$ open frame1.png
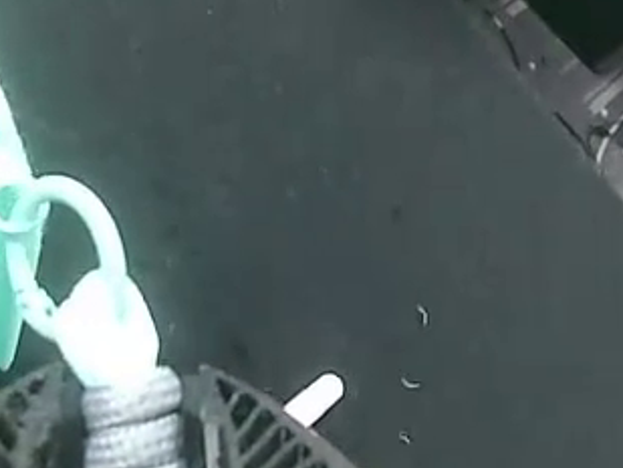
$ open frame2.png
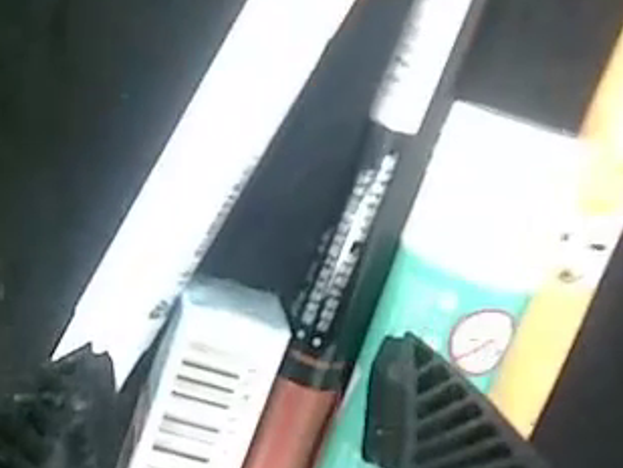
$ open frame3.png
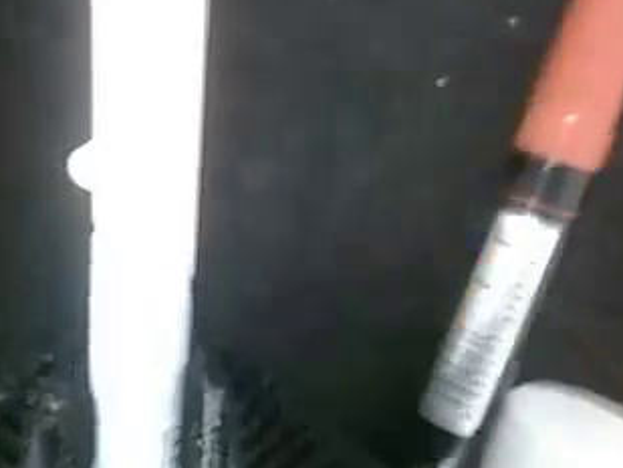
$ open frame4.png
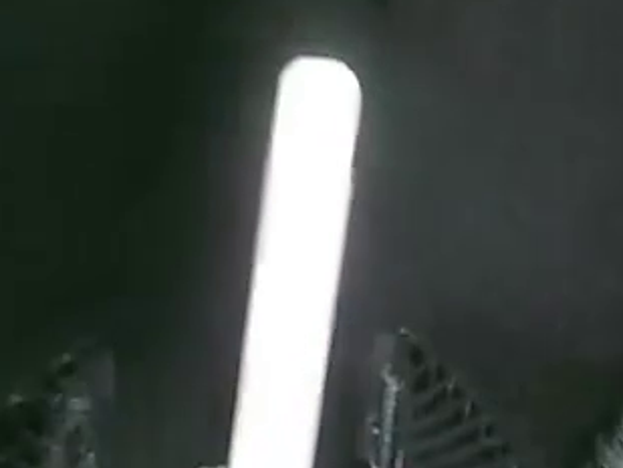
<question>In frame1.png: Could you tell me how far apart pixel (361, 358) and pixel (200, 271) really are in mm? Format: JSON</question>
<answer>{"answer_mm": 76}</answer>
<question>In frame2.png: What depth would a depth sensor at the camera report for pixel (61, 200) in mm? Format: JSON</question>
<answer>{"answer_mm": 139}</answer>
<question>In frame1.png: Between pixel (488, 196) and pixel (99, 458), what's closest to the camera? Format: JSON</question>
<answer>{"answer": "pixel (99, 458)"}</answer>
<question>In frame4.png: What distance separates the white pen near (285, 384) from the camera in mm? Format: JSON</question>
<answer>{"answer_mm": 131}</answer>
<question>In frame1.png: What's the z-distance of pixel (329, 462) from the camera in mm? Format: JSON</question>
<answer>{"answer_mm": 108}</answer>
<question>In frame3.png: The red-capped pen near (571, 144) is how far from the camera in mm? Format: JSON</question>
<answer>{"answer_mm": 113}</answer>
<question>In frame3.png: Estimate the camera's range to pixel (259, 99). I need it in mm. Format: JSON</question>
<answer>{"answer_mm": 112}</answer>
